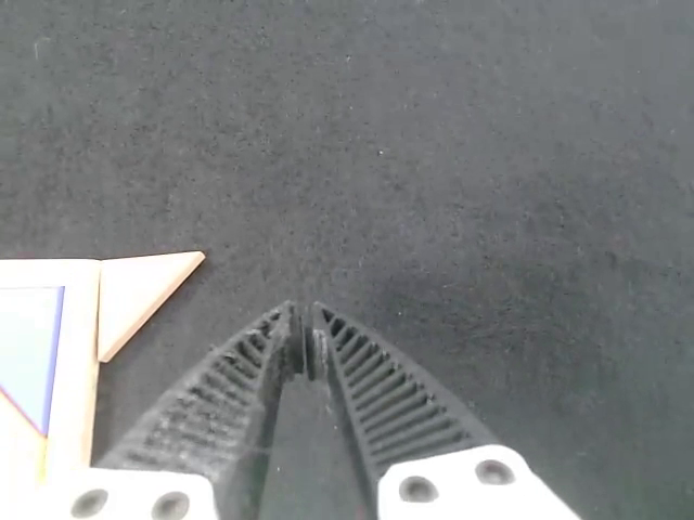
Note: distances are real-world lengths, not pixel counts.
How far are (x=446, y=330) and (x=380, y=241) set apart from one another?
0.137ft

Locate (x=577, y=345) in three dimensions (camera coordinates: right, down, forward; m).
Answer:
(0.088, 0.034, 0.185)

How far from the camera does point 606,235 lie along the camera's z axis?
198mm

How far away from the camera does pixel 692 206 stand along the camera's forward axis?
204 millimetres

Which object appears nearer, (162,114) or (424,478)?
(424,478)

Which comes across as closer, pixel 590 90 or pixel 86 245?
pixel 86 245

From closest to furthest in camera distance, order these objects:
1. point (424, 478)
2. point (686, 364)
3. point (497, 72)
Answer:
point (424, 478) → point (686, 364) → point (497, 72)

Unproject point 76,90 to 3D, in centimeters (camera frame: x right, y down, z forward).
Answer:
(-10.7, -6.6, 20.0)

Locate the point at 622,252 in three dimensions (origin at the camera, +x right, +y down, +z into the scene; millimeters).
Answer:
(112, 0, 196)

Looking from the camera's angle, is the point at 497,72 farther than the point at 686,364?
Yes

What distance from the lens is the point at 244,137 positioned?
0.199 meters

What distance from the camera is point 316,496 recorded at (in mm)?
163

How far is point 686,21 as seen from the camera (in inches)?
9.20

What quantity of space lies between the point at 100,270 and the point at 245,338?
3.40 inches

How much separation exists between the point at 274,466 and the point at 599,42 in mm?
227

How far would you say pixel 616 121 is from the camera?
0.214 metres

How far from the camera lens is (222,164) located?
0.195 meters

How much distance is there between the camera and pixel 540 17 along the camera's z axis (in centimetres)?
22.8

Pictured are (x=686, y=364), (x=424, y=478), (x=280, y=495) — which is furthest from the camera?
(x=686, y=364)

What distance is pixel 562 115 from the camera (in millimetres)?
213

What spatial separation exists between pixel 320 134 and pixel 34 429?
0.145 metres

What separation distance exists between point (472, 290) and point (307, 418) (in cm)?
7.7

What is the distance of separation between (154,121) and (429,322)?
0.440 ft
